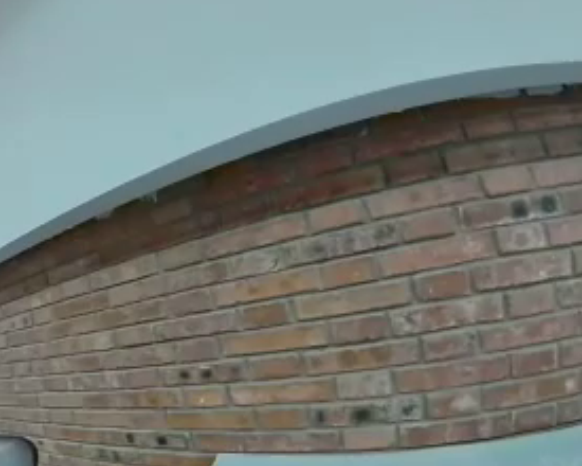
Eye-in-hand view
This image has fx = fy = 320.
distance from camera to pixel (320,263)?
27.0 inches, roughly.
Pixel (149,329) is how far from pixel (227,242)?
They're about 11.7 inches apart.
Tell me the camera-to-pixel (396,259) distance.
Close to 26.3 inches.
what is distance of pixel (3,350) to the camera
Depth: 30.9 inches.
